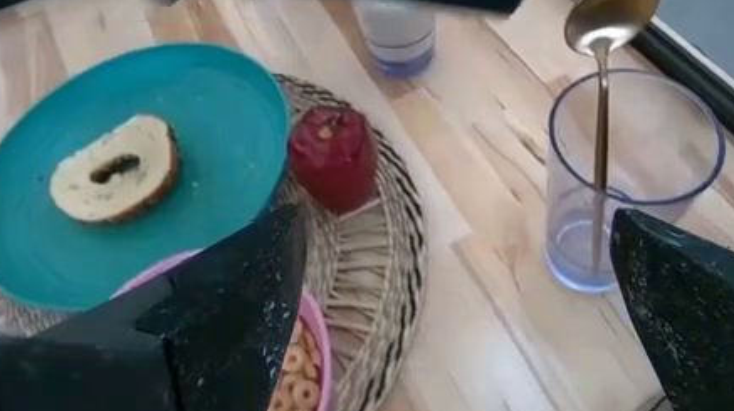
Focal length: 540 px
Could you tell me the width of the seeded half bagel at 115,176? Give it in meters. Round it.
0.10 meters

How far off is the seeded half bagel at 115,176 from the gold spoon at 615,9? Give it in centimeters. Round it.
39 centimeters

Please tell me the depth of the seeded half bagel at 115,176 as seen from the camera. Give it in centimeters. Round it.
43 centimeters

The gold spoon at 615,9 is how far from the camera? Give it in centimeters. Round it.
27 centimeters

